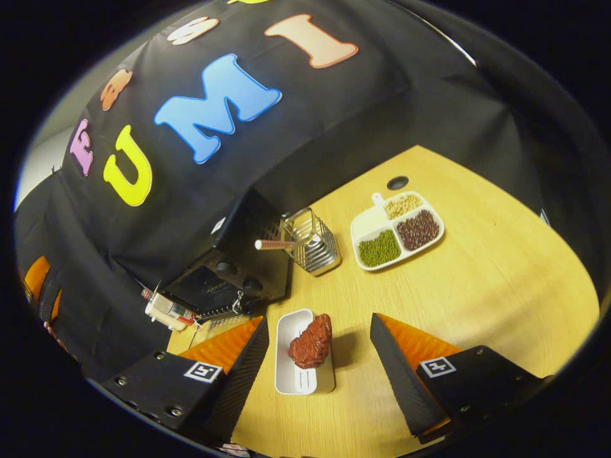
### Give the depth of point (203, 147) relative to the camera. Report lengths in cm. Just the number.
51.2

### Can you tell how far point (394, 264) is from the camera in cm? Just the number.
27.7

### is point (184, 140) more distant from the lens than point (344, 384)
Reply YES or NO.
YES

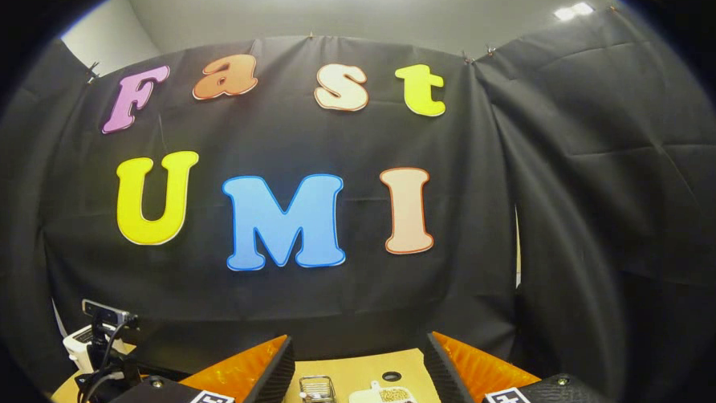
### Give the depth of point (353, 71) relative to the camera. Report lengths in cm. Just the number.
83.5

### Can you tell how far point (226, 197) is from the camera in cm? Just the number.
66.0

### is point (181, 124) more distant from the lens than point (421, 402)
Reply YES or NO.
YES

